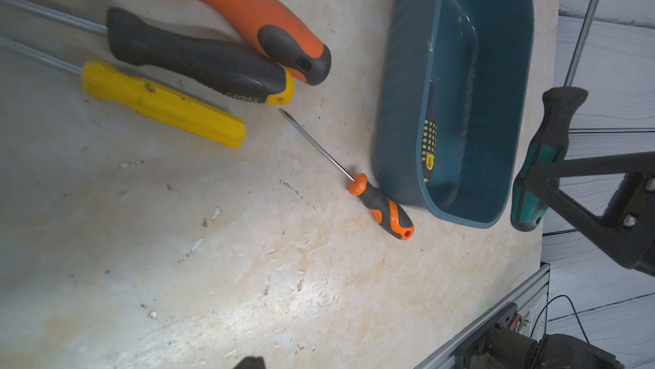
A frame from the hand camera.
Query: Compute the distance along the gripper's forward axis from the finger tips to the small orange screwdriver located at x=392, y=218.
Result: around 136 millimetres
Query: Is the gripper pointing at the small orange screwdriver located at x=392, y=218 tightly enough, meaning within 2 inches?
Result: yes
